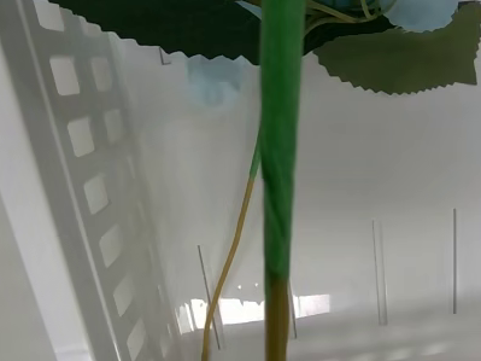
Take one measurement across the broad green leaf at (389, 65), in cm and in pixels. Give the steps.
Actual span ≈ 7.7 cm
Endpoints: (341, 79), (479, 41)
Apparent span = √((479 − 341)² + (79 − 41)²) = 143 px
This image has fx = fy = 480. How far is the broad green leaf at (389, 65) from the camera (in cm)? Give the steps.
Depth = focal length × actual span ÷ apparent span = 480 × 7.7 ÷ 143 = 25.8 cm
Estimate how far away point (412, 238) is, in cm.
29.6
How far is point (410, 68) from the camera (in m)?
0.258
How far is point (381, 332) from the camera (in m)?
0.317
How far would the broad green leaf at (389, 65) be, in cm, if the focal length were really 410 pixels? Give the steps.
Depth = focal length × actual span ÷ apparent span = 410 × 7.7 ÷ 143 = 22.1 cm
